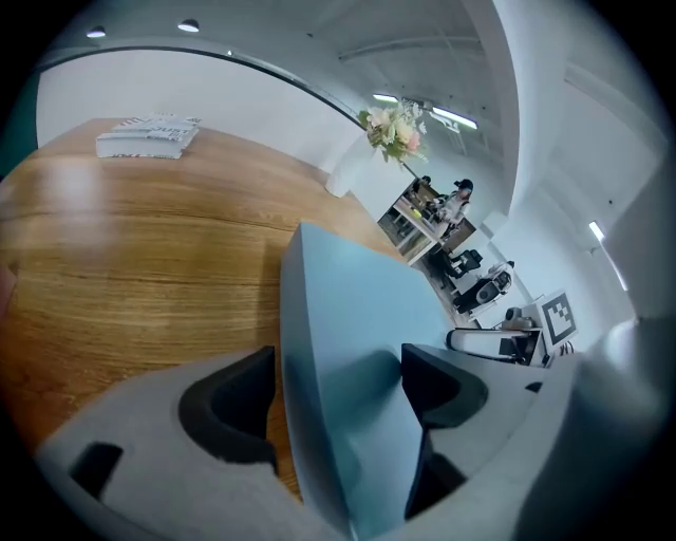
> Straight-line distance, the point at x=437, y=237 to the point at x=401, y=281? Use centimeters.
183.6
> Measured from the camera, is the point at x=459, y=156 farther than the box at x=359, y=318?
yes
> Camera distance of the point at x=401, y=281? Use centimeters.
18.3
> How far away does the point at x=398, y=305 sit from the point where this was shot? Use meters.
0.130
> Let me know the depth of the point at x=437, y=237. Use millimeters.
1628
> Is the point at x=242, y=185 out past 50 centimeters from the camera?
no
